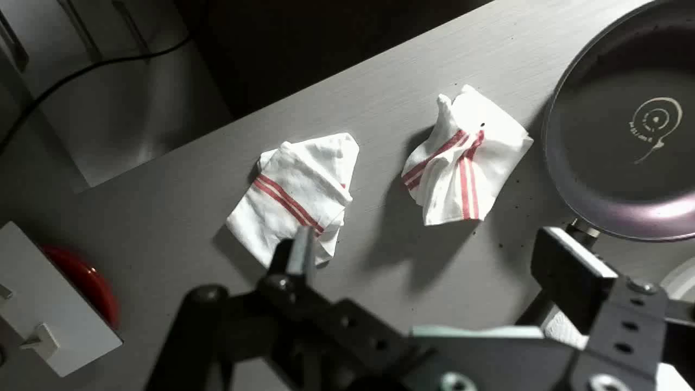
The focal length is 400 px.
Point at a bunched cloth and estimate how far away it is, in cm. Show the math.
Pixel: (463, 165)
Endpoints: (423, 218), (495, 103)
Apparent size = sqrt((495 - 423)^2 + (218 - 103)^2) = 136 px
Real size ≈ 19.2 cm
Distance from the camera = focal length * real size / apparent size = 400 * 19.2 / 136 = 56.5 cm
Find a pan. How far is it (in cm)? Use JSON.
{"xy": [617, 135], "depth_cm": 55.1}
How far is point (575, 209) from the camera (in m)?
0.536
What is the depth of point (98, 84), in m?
0.969
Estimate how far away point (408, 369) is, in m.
0.076
